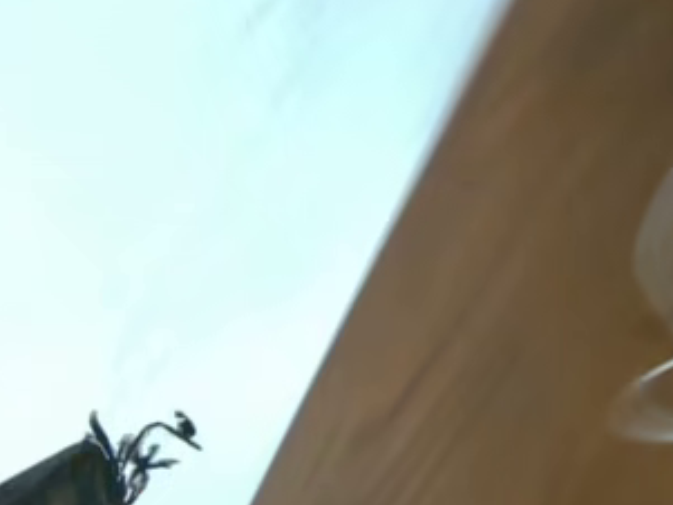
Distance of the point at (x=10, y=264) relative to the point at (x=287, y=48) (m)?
I'd say 0.202 meters.
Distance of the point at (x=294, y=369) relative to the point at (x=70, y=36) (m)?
I'd say 0.284 meters.
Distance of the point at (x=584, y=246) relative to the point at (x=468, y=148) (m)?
I'd say 0.130 meters.
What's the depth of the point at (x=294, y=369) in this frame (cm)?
Close to 57.0 centimeters.
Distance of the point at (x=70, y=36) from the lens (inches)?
Somewhere near 15.9 inches.
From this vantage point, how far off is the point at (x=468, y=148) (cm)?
Roughly 50.7 centimeters.
